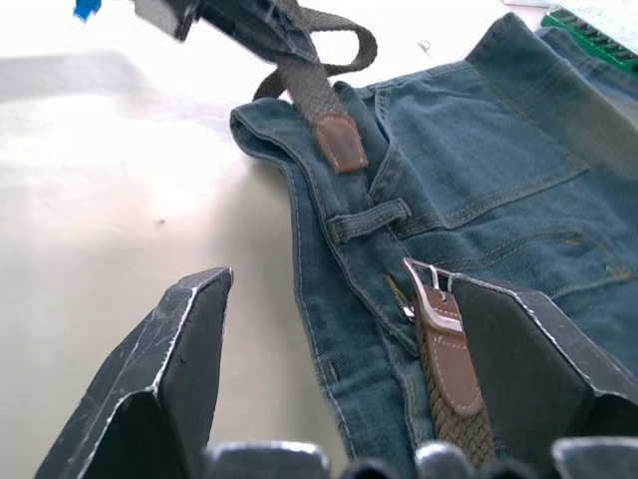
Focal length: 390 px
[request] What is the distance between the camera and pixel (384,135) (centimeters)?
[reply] Close to 27.2 centimeters.
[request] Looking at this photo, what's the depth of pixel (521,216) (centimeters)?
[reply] The depth is 25.7 centimeters.
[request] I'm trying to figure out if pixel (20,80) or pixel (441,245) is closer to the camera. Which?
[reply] Pixel (441,245) is the nearer one.
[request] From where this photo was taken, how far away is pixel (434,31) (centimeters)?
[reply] I'd say 43.0 centimeters.
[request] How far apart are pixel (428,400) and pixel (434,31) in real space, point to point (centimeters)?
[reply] Close to 40.7 centimeters.
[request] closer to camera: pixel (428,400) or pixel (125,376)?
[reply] Closer: pixel (125,376)
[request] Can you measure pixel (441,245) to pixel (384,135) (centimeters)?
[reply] I'd say 9.3 centimeters.
